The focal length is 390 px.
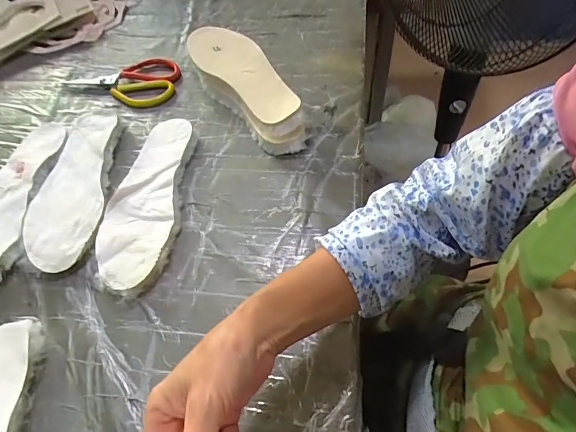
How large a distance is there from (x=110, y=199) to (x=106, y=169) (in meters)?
0.061

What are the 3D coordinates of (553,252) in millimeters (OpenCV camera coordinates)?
(132, 18, 194)

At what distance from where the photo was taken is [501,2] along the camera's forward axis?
1.453ft

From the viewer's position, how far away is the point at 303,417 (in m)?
0.344

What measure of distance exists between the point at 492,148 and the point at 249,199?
28.3 centimetres

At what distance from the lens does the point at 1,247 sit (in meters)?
0.449

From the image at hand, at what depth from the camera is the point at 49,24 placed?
695 millimetres

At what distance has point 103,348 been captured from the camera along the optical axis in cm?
39.5

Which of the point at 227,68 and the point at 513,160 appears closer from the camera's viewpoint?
the point at 513,160

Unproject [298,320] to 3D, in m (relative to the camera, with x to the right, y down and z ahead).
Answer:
(0.008, 0.079, 0.294)

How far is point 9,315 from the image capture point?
428mm

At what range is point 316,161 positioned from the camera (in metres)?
0.505

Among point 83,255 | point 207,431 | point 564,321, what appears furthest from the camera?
point 83,255

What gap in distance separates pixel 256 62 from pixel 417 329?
1.403ft

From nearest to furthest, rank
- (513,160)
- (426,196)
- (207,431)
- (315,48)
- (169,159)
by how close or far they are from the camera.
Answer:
(207,431), (513,160), (426,196), (169,159), (315,48)

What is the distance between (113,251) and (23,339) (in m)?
0.119

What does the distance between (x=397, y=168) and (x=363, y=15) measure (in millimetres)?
613

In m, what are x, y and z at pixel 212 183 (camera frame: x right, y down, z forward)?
(-0.098, -0.042, 0.506)

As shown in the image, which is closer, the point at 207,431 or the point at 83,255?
the point at 207,431

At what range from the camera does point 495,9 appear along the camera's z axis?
452 millimetres

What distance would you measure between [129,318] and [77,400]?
0.281 ft

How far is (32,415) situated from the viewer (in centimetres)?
36.7

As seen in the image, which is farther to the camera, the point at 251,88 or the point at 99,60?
the point at 99,60
